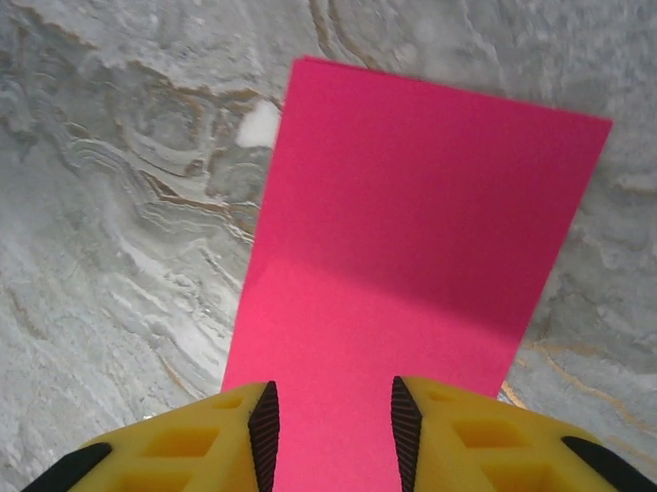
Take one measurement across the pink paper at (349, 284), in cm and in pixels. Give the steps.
True span ≈ 9.6 cm
Opposite edges: (250, 263), (527, 324)
Apparent span = √((527 − 250)² + (324 − 263)²) = 284 px
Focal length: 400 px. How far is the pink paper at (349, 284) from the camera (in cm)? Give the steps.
Distance from the camera = focal length × true span / apparent span = 400 × 9.6 / 284 = 13.5 cm
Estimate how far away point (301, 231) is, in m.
0.14
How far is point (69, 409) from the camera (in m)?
0.20
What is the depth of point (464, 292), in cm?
12.4
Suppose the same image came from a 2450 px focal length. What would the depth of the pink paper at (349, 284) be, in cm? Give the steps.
Distance from the camera = focal length × true span / apparent span = 2450 × 9.6 / 284 = 82.8 cm
